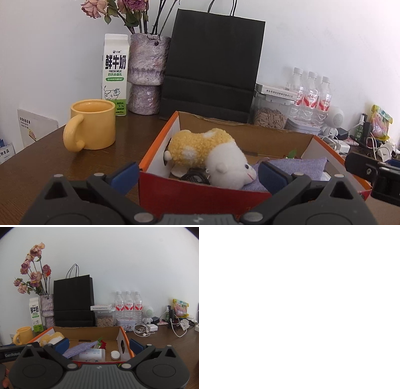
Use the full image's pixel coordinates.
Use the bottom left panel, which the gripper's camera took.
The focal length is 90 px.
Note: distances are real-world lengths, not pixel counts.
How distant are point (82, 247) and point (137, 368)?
75.7cm

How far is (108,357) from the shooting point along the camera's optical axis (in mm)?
299

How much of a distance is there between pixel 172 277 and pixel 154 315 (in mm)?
367

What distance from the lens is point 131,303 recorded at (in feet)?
1.840

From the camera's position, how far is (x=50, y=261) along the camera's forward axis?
1.903 feet

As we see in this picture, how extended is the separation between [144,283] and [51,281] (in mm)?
700

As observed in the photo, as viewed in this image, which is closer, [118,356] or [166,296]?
[118,356]

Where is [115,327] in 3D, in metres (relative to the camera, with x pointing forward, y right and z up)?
(0.391, 0.068, -0.043)

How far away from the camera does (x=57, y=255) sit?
56.6 cm

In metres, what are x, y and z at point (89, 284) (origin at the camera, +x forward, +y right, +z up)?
(0.490, -0.054, 0.178)

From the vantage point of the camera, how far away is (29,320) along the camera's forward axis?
0.712m

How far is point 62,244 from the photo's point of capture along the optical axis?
541 millimetres

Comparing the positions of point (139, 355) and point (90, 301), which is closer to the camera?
point (139, 355)

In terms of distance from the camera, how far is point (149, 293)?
582 millimetres

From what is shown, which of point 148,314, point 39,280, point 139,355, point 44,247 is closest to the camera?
point 139,355

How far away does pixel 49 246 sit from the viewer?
1.794 ft

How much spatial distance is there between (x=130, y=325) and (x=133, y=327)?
0.024 m
